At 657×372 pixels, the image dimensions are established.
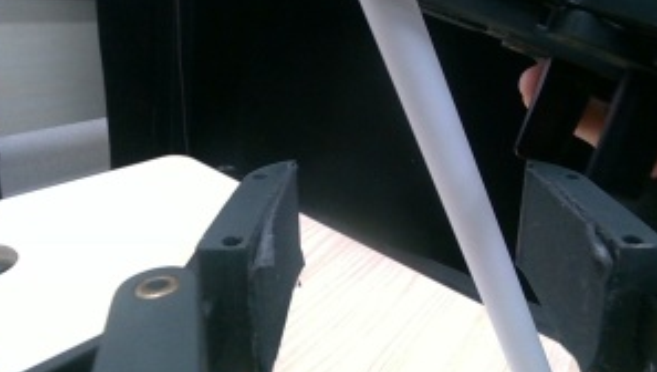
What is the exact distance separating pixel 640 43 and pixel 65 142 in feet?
5.789

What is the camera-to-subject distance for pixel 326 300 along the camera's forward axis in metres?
0.406

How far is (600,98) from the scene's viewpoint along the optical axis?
0.135 m

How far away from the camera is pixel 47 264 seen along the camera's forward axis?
1.308 feet

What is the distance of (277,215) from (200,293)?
0.075ft

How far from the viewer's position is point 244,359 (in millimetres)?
75

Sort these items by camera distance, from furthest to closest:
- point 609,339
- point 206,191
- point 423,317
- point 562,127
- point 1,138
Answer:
point 1,138 > point 206,191 > point 423,317 > point 562,127 > point 609,339

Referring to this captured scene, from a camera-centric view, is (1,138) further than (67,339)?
Yes

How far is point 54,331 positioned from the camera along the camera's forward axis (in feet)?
1.117

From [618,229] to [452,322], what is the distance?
0.354m

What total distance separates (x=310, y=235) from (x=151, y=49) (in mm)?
1143

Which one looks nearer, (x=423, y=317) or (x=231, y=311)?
(x=231, y=311)

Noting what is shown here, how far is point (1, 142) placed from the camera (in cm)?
148.8

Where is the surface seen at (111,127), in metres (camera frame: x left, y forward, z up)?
(0.630, 1.447, 0.173)

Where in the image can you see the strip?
[454, 178]

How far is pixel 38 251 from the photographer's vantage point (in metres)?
0.412

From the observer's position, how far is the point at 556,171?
0.095 meters

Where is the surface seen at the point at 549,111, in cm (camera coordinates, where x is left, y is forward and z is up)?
(-6.4, 13.3, 2.1)
